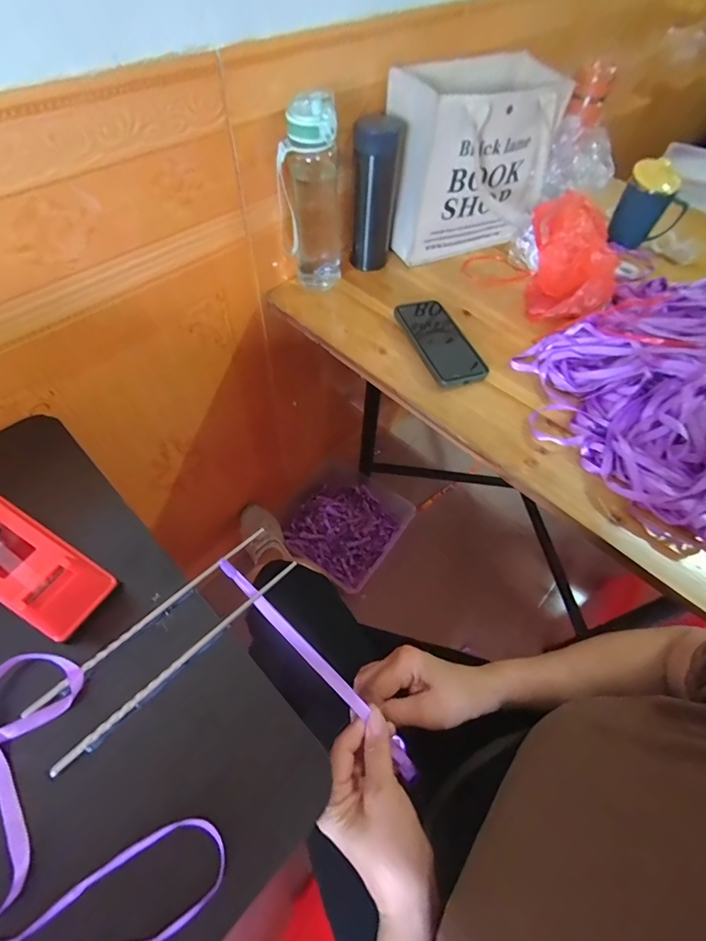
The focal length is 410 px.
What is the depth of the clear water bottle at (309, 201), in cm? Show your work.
Edge pixels: (305, 92), (312, 287)
Real size ≈ 27.0 cm
Size in pixels = √((312 − 305)² + (287 − 92)²) = 195 px
Distance from the camera = focal length × real size / size in pixels = 410 × 27.0 / 195 = 56.8 cm
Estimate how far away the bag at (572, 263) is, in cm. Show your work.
Edge pixels: (571, 191), (571, 320)
Real size ≈ 18.4 cm
Size in pixels = 320 − 191 = 129 px
Distance from the camera = focal length × real size / size in pixels = 410 × 18.4 / 129 = 58.5 cm
